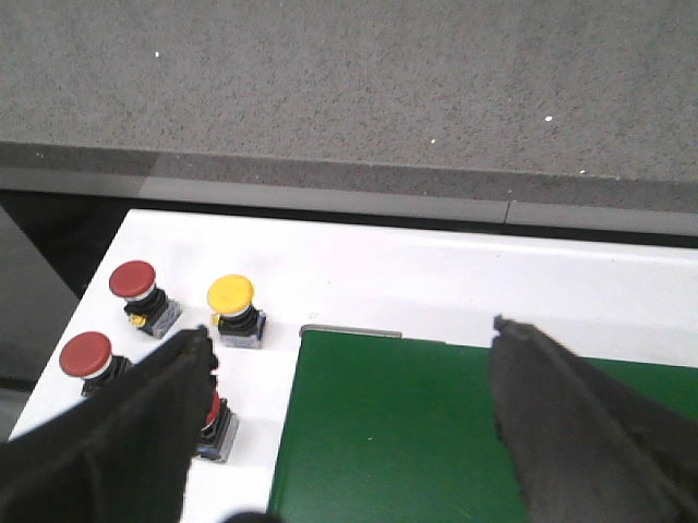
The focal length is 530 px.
[request] Say how far point [20, 135] is from point [658, 71]. Measure in centimetres. Roughly is fine. Just the number.
[reply] 66
[request] Say how far point [522, 172] is from point [601, 159]. Measure in centimetres. Roughly is fine. Just the number.
[reply] 7
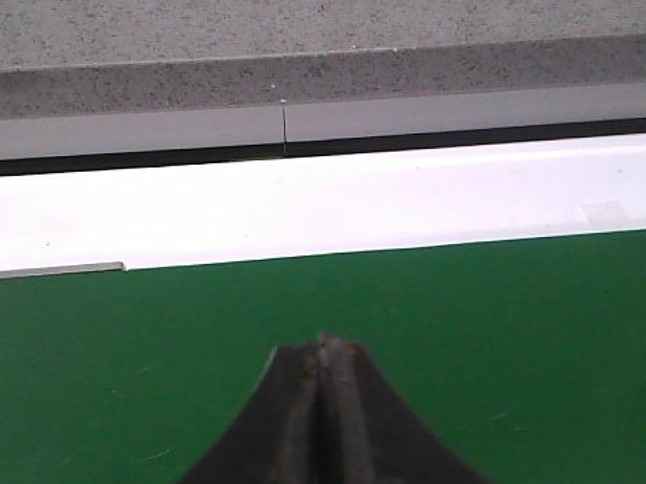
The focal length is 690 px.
[request] Say how far point [555, 268] is from point [430, 176]. Measure in centimetres. Roughly is fine. Just the number.
[reply] 17
[request] Say how far point [317, 46] is from point [371, 61]. Measure in centimetres. Roughly is fine. Just the number.
[reply] 4
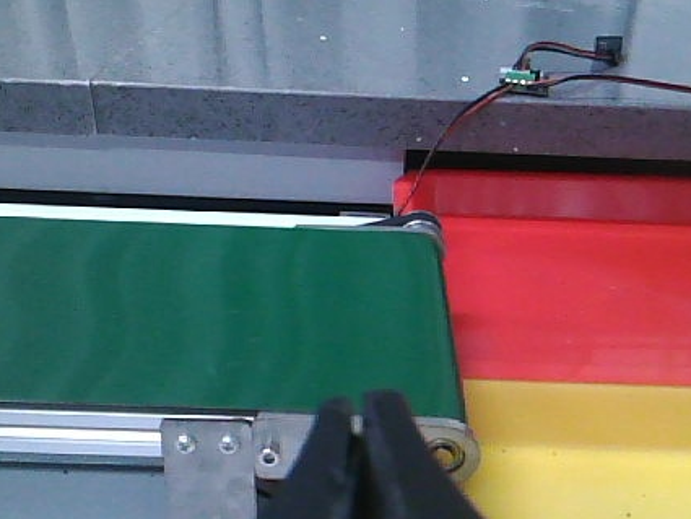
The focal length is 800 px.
[request] Say how far point [667, 101] is from point [605, 127]. Measure in centimetres. Roughly is fine. Just the number.
[reply] 5
[request] Say how far point [148, 166] is from point [517, 314]. Measure in centimetres. Roughly is fine. Just the number.
[reply] 30
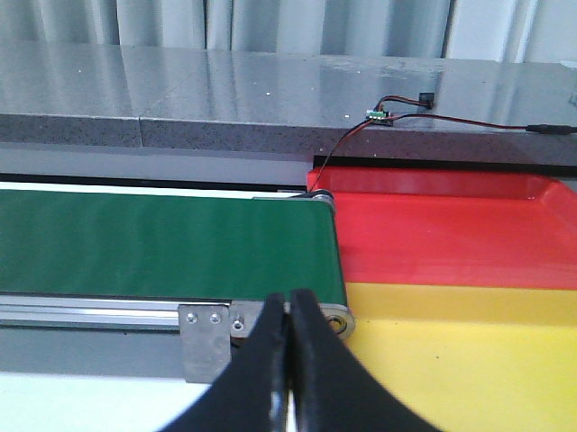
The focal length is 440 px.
[request] Say how far point [81, 295] is from point [428, 371]. Measure in centimetres. Roughly is fine. Just the number.
[reply] 25
[request] Say how far point [375, 49] is from point [315, 120]. Measure in centimetres. Roughly is fine. Just the number.
[reply] 63
